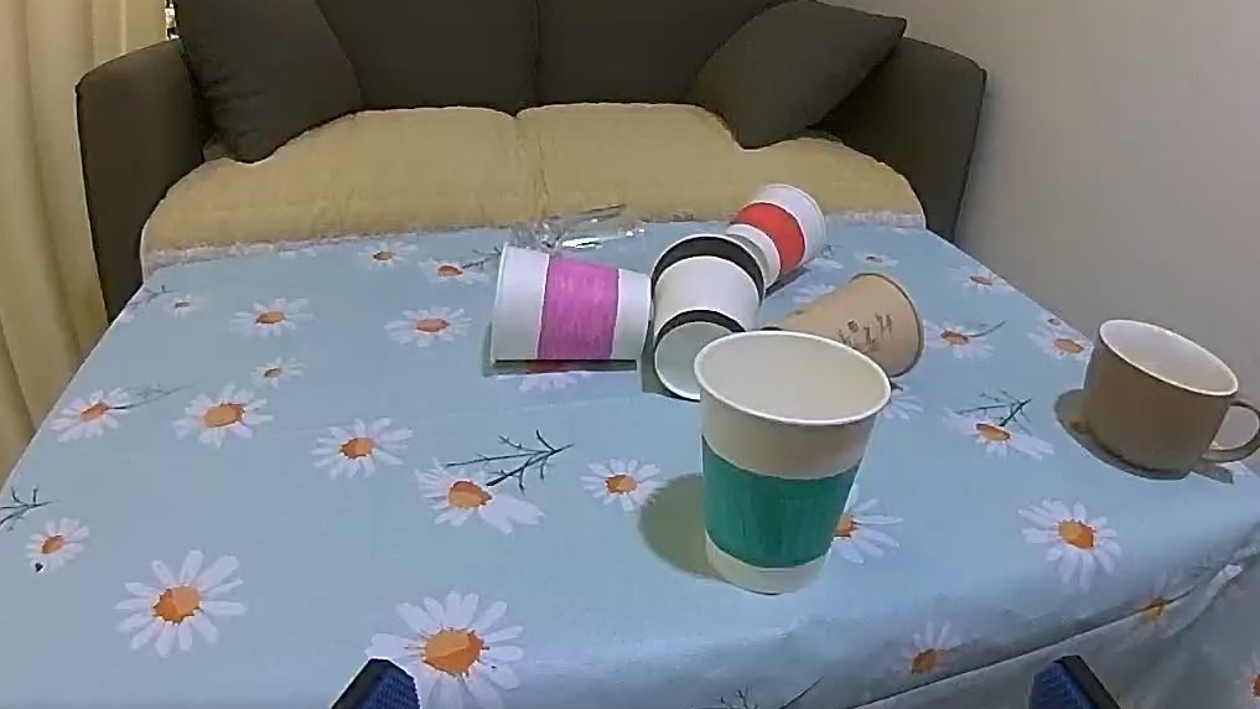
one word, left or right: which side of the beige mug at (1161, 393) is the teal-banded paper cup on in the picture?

left

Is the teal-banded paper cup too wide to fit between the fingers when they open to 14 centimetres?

No.

